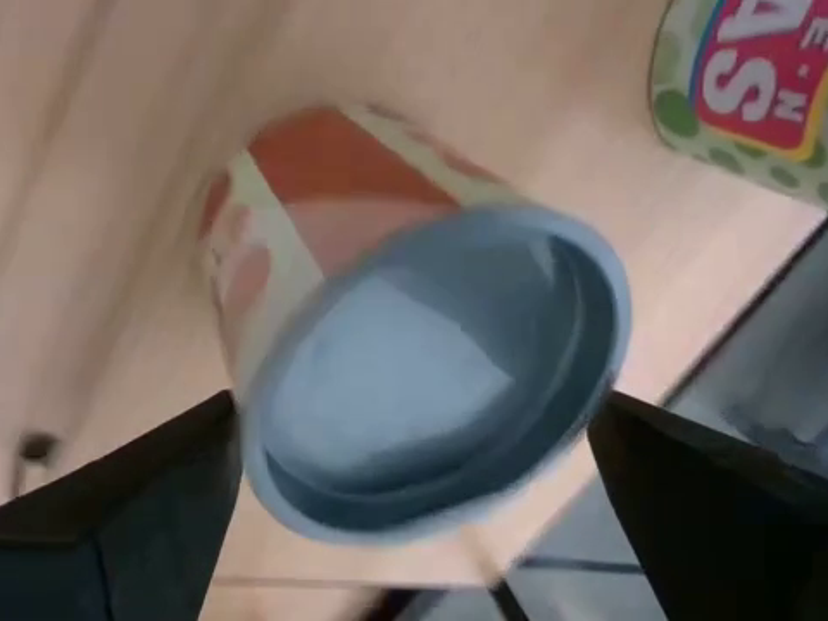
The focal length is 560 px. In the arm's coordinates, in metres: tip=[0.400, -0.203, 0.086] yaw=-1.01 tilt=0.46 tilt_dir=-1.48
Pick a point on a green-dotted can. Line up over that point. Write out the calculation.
Green-dotted can: at (789, 78)
Where the gripper would land: (427, 409)
Offset right in the image ≈ 0.082 m
Offset up in the image ≈ 0.055 m
Image right, in the arm's axes = (cos(yaw), sin(yaw)) = (cos(-1.01), sin(-1.01)) = (0.532, -0.847)
Image up, in the arm's axes = (-sin(yaw), cos(yaw)) = (0.847, 0.532)
Move = offset right * image right + offset up * image up = 0.082 * (0.532, -0.847) + 0.055 * (0.847, 0.532) = (0.090, -0.040) m
Goal = tip + move = (0.400, -0.203) + (0.090, -0.040) = (0.490, -0.243) m
Length of the move = sqrt(0.090^2 + (-0.040)^2) = 0.098 m
Already lined up (within 0.02 m)? 0.098 >= 0.02, so no
